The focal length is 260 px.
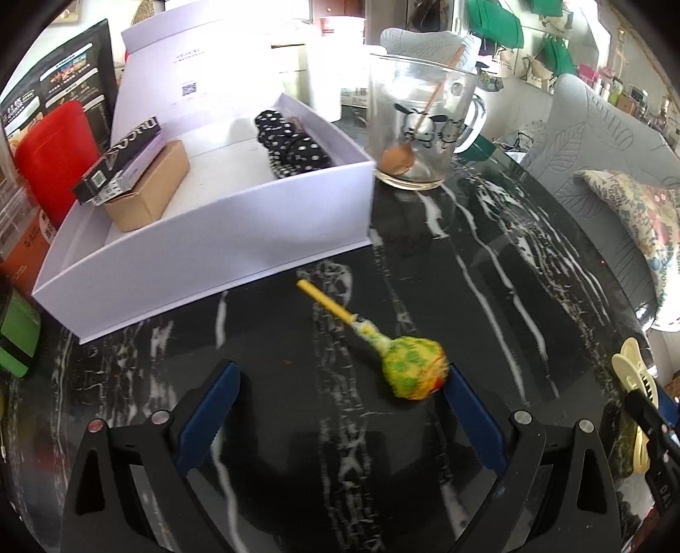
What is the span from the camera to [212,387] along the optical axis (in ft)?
0.282

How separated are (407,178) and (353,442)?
189 millimetres

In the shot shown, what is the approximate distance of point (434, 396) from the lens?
0.109 m

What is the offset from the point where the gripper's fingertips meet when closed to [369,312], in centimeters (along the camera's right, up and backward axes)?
(1.6, 2.2, -0.6)

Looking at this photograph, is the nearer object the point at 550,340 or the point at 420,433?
the point at 420,433

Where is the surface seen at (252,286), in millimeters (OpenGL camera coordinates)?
(-50, 1, -145)

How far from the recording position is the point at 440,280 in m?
0.149

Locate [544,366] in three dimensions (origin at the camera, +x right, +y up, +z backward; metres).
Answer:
(0.121, -0.046, -0.113)

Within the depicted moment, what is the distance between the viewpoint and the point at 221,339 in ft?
0.412

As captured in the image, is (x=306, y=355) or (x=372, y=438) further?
(x=306, y=355)

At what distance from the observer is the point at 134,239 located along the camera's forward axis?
0.092m

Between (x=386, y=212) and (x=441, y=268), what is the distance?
61 millimetres

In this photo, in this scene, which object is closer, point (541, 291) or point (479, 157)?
point (541, 291)

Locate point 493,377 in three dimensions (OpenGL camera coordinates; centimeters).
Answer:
(8.0, -4.6, -11.2)

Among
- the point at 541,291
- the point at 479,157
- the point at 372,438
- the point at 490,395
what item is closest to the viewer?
the point at 490,395

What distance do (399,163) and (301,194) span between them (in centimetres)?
10.8

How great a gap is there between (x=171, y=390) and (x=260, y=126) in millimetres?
201

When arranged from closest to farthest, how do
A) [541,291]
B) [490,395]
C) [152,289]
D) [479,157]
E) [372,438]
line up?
[490,395]
[372,438]
[152,289]
[541,291]
[479,157]

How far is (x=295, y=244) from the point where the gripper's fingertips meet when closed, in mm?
64

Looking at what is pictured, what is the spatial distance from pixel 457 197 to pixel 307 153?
13.2cm

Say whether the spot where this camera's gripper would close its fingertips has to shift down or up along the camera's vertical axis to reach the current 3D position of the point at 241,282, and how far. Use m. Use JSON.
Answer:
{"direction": "up", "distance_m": 0.038}

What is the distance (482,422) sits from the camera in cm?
7.0

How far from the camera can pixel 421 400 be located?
0.108 metres

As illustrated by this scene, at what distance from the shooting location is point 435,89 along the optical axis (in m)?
0.124

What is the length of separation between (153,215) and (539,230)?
0.340m

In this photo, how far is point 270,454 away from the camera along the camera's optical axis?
9.4cm

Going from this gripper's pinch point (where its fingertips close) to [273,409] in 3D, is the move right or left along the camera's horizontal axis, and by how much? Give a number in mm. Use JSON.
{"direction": "left", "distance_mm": 29}
